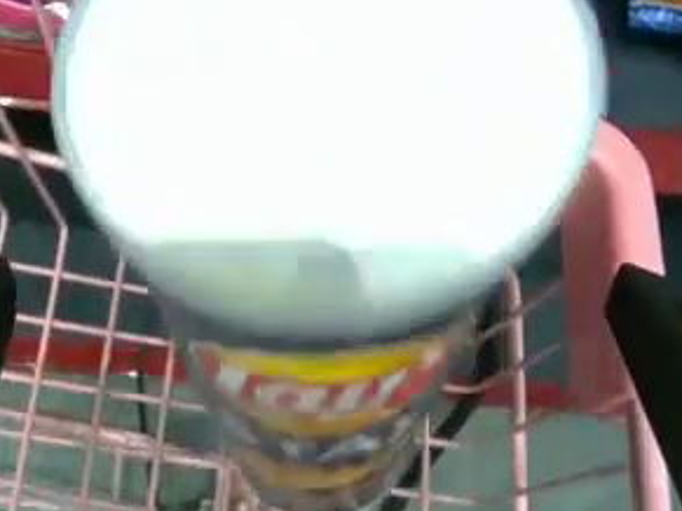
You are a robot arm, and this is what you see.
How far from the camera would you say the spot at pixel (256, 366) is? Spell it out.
four inches
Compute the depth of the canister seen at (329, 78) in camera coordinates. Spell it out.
four inches
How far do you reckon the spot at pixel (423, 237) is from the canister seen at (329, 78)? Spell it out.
one inch
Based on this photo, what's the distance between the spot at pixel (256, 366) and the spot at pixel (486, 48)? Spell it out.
two inches
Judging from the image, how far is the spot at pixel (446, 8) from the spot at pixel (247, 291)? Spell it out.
two inches
